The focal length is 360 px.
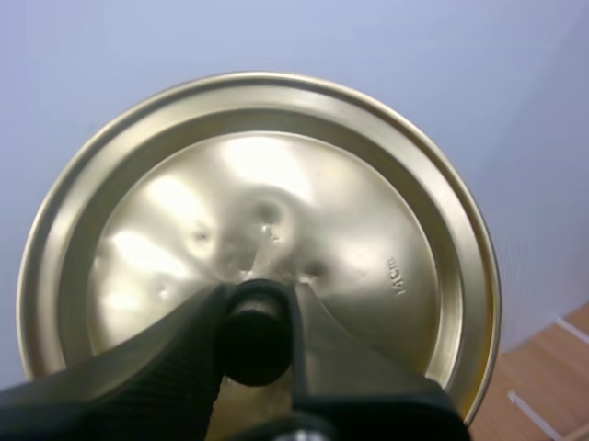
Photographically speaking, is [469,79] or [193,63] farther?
[469,79]

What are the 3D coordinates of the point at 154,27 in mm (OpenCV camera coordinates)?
(-123, -161, 296)

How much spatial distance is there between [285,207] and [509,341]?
619mm

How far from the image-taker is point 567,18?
1.382ft

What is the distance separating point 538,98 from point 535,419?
0.451m

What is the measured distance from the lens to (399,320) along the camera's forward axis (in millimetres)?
150

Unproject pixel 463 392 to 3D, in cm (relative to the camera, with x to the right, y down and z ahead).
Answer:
(6.6, 7.1, 14.5)

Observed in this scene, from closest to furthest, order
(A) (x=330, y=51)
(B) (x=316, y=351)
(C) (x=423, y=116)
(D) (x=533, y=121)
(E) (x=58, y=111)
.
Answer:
(B) (x=316, y=351)
(E) (x=58, y=111)
(A) (x=330, y=51)
(C) (x=423, y=116)
(D) (x=533, y=121)

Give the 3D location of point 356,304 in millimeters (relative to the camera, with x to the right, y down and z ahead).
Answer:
(23, 35, 149)

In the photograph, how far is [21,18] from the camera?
0.881 ft

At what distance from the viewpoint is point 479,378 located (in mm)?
145

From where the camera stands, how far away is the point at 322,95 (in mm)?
147

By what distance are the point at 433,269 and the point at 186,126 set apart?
0.121m

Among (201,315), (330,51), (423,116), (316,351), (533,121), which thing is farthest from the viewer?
(533,121)

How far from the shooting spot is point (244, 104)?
14.7cm

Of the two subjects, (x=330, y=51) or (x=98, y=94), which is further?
(x=330, y=51)

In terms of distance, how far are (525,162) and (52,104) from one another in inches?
21.17

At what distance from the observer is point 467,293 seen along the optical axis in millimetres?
148

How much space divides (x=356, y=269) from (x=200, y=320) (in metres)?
0.074

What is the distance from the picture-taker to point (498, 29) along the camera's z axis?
398mm

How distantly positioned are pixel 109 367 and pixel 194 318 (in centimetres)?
2.9

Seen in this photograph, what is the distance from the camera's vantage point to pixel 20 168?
0.301m

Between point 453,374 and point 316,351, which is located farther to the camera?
point 453,374
